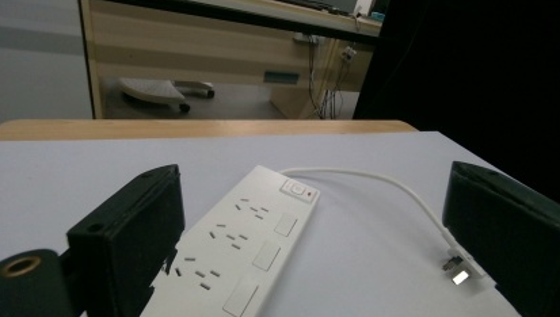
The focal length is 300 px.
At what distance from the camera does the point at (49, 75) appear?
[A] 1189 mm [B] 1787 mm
A
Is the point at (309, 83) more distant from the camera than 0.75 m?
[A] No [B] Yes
B
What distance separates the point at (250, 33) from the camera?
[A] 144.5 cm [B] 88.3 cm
A
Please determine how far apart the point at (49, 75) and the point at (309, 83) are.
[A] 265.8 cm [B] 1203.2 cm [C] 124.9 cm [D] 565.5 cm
C
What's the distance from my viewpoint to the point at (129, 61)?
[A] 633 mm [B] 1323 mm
B
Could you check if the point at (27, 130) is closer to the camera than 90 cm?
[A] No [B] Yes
B
